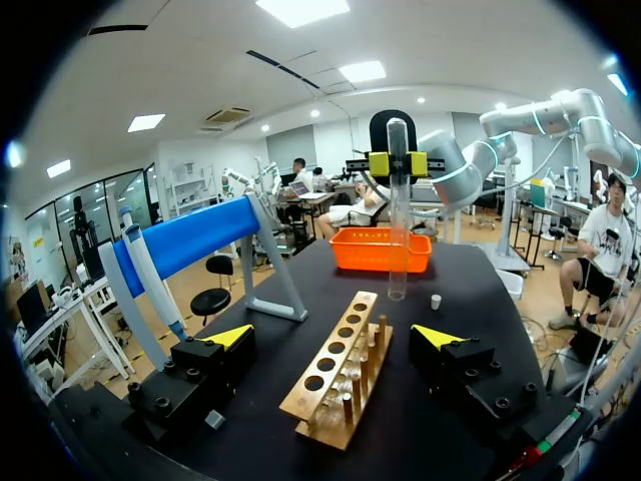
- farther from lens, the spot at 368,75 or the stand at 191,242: The spot at 368,75
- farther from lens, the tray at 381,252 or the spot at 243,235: The tray at 381,252
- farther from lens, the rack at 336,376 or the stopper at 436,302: The stopper
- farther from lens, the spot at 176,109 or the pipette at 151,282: The spot at 176,109
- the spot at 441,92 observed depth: 272.9 centimetres
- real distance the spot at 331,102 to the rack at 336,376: 456.7 centimetres
